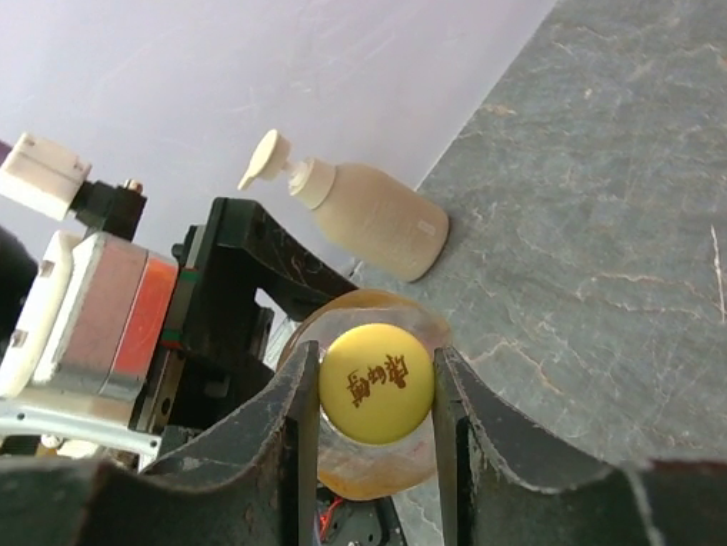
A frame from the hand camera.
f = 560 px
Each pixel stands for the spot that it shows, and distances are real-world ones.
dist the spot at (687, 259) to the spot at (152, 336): 338 millimetres
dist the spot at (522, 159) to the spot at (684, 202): 187 millimetres
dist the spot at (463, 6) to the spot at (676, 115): 332 millimetres
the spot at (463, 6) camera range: 656 millimetres
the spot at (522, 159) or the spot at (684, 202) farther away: The spot at (522, 159)
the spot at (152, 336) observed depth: 154 millimetres
